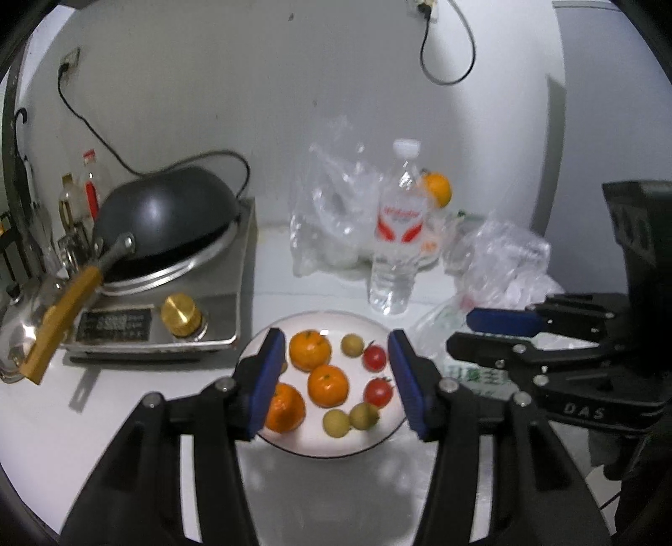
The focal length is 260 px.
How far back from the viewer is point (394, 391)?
0.234 metres

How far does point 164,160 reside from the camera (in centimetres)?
48.4

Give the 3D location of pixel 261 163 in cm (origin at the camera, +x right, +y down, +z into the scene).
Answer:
(-17.1, -25.3, 54.9)

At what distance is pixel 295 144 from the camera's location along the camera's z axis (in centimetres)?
54.2

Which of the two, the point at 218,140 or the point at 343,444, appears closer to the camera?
the point at 343,444

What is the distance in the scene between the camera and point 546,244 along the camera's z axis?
0.290 m

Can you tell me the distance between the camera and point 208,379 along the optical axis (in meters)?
0.250

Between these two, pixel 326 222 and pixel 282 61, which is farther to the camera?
pixel 282 61

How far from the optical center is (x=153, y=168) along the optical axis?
1.586ft

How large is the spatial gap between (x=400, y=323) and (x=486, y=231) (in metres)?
0.181

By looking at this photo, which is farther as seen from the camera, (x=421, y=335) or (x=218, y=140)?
(x=218, y=140)

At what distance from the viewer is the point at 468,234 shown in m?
0.370

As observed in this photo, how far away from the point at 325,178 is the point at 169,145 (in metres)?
0.430

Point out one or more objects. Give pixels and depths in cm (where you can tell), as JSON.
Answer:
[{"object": "dark wok", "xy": [167, 209], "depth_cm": 30.8}, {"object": "white plate", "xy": [378, 331], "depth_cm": 28.5}, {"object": "steel cooker", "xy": [201, 303]}]

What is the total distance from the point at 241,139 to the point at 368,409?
579 millimetres

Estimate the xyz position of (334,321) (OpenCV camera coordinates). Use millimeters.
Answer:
(1, 59, 303)

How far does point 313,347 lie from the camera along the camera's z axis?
24.5 centimetres

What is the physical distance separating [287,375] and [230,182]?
1.580ft
